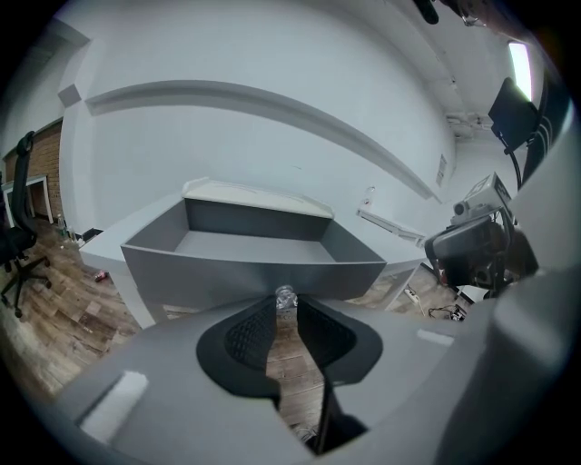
From the lens, the spot at pixel (343, 277) is about 124 mm away.
In this image, the depth of the spot at pixel (227, 139) is roughly 843 mm.
Looking through the camera, the spot at pixel (313, 192) is about 1198 mm away.
From the viewpoint of this photo, the spot at pixel (362, 206) is 1367 mm away.
From the spot at pixel (313, 192) to the spot at pixel (297, 274) it is 1172 mm.
